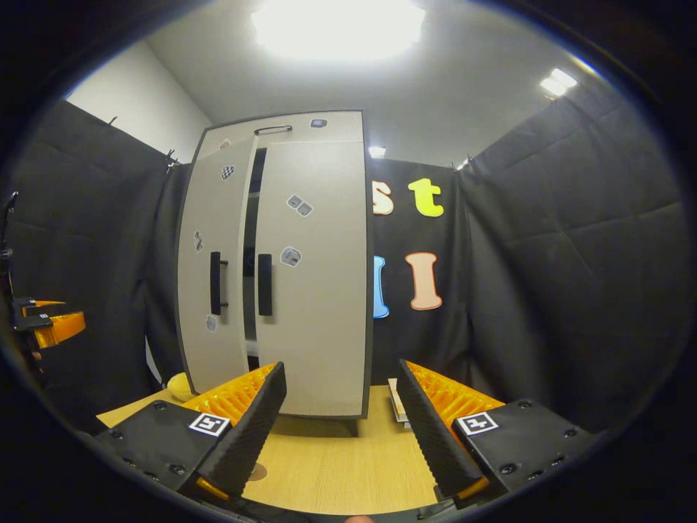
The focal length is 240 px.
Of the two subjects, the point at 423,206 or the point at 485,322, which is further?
the point at 423,206

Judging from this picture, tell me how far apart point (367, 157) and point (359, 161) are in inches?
1.08

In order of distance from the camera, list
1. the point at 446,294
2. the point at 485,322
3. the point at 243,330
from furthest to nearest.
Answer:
1. the point at 446,294
2. the point at 485,322
3. the point at 243,330

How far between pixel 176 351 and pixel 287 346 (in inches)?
36.52

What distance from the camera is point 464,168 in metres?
1.20

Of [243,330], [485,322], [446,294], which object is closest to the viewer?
[243,330]

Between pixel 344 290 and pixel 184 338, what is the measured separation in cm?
47.9

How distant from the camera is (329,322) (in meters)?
0.49

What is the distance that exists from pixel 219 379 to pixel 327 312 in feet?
1.19

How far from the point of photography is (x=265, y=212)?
0.50m

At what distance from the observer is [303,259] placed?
49.8 cm

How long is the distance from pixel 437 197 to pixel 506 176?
461mm

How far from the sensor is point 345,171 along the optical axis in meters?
0.53

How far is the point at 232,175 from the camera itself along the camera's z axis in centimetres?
49.0

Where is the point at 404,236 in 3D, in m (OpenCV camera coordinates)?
(0.281, -0.144, 1.133)

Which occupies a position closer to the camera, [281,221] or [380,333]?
[281,221]

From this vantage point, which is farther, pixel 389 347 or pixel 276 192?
pixel 389 347

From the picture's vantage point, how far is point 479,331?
0.96m

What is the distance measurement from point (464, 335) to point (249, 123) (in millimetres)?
1393

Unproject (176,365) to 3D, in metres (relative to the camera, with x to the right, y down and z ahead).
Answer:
(-0.919, 0.630, 0.861)

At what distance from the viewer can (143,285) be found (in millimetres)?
888

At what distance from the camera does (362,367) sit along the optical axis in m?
0.49

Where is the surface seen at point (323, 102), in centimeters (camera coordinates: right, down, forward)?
(-23.9, -189.6, 186.8)
